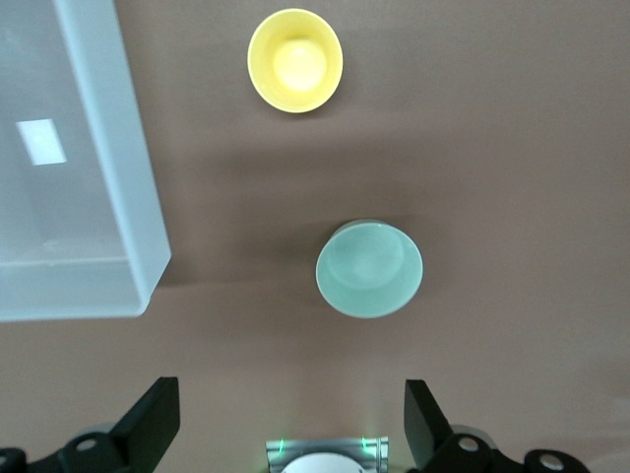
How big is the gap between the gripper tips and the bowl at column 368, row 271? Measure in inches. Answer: 12.8 in.
